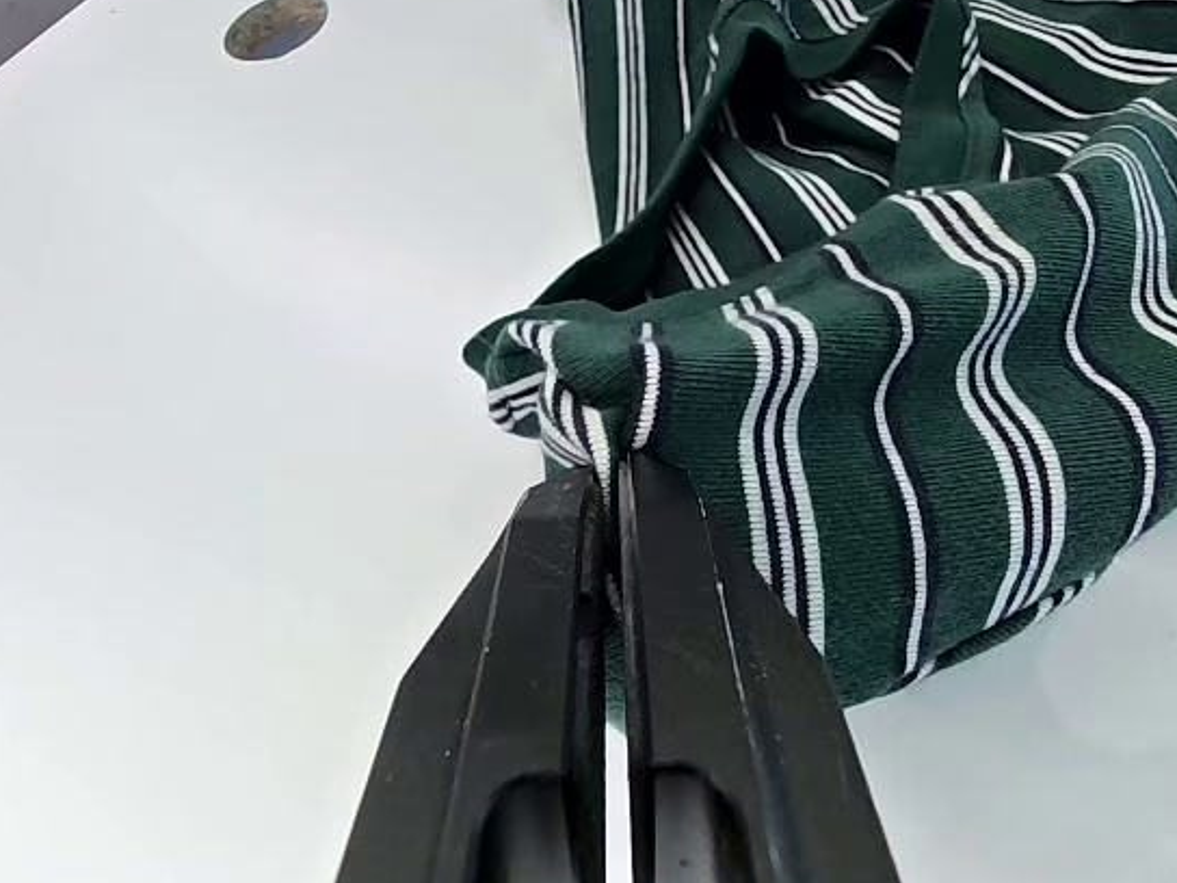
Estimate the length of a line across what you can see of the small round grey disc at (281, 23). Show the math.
Real span ≈ 6.1 cm
Opposite edges: (225, 52), (326, 1)
Span in the image = sqrt((326 - 225)^2 + (52 - 1)^2) = 113 px
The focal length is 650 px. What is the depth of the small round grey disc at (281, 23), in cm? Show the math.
Distance from the camera = focal length * real span / span in the image = 650 * 6.1 / 113 = 35.1 cm
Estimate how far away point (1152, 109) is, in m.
0.19
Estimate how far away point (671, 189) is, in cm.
21.7
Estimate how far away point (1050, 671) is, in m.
0.17
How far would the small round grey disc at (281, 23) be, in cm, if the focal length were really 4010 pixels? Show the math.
Distance from the camera = focal length * real span / span in the image = 4010 * 6.1 / 113 = 216.5 cm
